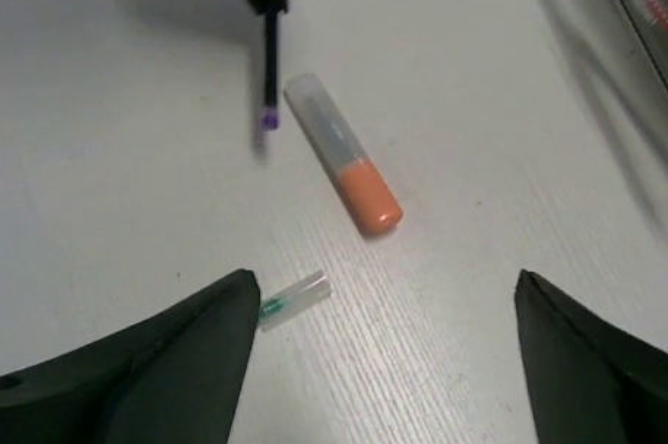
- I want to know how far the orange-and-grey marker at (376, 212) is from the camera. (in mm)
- 340mm, roughly.
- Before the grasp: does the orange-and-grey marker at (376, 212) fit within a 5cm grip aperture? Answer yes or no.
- Yes.
